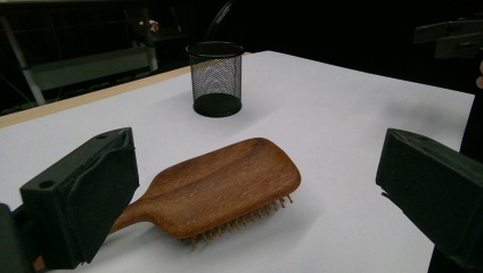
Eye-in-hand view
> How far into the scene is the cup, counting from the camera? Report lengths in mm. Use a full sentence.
The distance from the camera to the cup comes out to 366 millimetres.
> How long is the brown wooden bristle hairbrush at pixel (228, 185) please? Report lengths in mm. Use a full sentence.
In real life, the brown wooden bristle hairbrush at pixel (228, 185) is about 137 millimetres long.
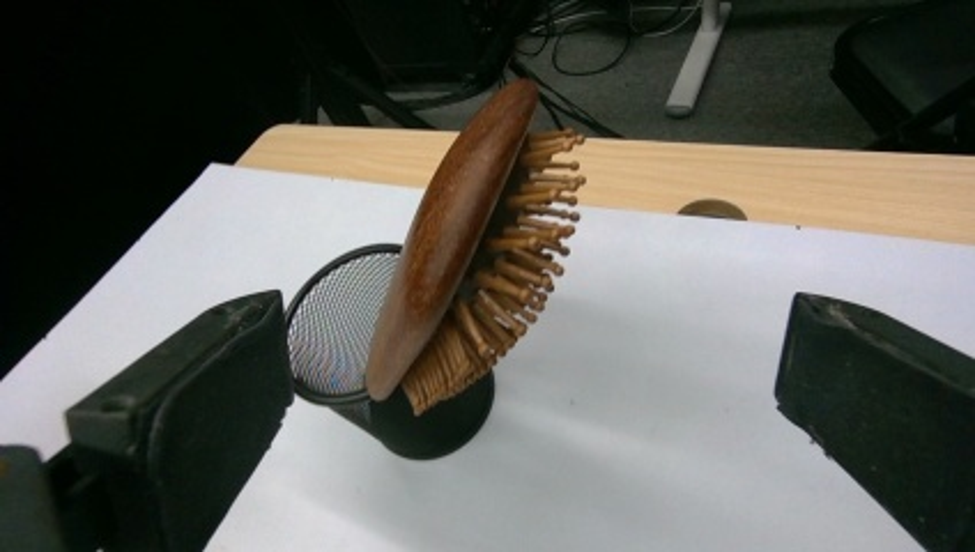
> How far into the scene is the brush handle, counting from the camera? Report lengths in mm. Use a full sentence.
The distance from the camera to the brush handle comes out to 114 millimetres.
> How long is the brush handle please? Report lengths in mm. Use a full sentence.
In real life, the brush handle is about 107 millimetres long.
